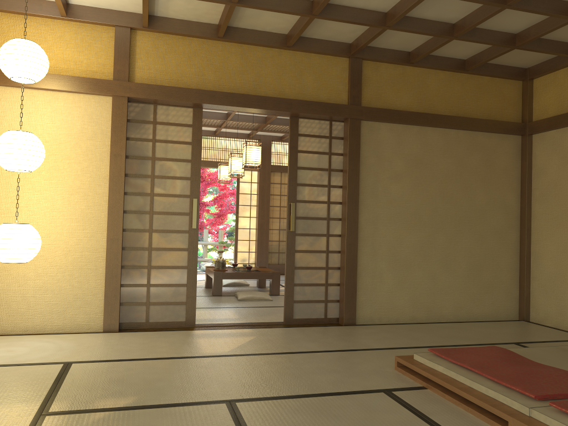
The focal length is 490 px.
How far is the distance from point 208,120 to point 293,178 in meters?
4.29

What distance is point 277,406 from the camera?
281 cm

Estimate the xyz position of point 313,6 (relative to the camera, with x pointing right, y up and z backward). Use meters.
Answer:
(0.26, 1.82, -4.32)

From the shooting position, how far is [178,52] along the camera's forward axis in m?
4.88

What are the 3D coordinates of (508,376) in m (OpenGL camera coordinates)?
(1.33, -0.97, -2.91)

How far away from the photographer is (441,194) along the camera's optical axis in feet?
18.6

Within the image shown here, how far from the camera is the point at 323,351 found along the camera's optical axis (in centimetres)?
407

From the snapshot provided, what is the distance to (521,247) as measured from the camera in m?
5.92

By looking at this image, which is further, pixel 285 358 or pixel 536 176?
pixel 536 176

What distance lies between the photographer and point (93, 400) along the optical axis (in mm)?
2809

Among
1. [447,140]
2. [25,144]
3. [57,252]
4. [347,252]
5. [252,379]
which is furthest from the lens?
[447,140]

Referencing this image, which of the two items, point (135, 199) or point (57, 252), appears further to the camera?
point (135, 199)

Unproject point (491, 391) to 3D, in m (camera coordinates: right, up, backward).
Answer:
(1.17, -1.00, -2.77)

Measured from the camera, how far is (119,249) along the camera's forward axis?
15.2 feet

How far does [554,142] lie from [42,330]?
571 cm

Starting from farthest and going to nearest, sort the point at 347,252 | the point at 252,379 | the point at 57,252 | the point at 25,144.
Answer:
1. the point at 347,252
2. the point at 57,252
3. the point at 25,144
4. the point at 252,379

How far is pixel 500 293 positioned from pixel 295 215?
106 inches

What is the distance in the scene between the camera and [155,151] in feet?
16.1

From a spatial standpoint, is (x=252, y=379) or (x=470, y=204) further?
(x=470, y=204)

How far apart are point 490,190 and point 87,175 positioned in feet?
14.7

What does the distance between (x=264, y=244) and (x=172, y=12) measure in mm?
6397

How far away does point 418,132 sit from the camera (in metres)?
5.60

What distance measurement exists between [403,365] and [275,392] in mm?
1084
